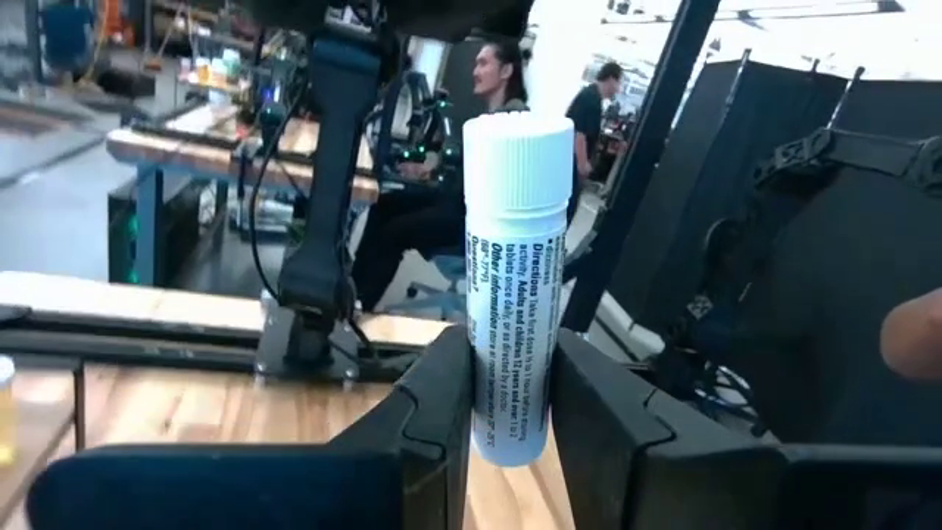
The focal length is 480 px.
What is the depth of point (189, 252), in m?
2.18
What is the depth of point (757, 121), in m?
2.50
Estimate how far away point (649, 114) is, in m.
0.55
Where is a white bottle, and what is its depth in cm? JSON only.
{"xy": [518, 142], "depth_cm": 7.6}
